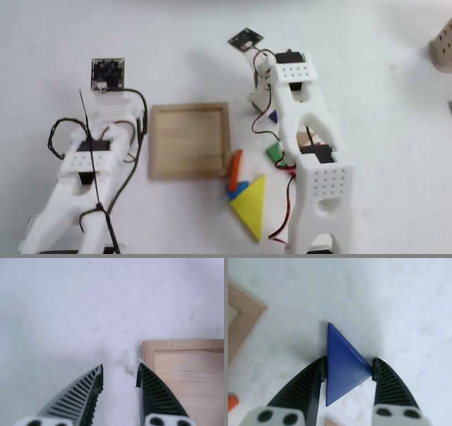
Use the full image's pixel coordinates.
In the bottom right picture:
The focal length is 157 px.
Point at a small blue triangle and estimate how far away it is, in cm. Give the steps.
Position in the image: (343, 363)
Edges: (327, 364), (369, 365)
Size in pixels = √((369 − 327)² + (365 − 364)²) = 42 px
Physical size ≈ 3.1 cm
Depth = focal length × physical size ÷ size in pixels = 157 × 3.1 ÷ 42 = 11.6 cm
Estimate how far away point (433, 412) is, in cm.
13.8
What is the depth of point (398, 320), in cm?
10.9
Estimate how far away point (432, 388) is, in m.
0.129
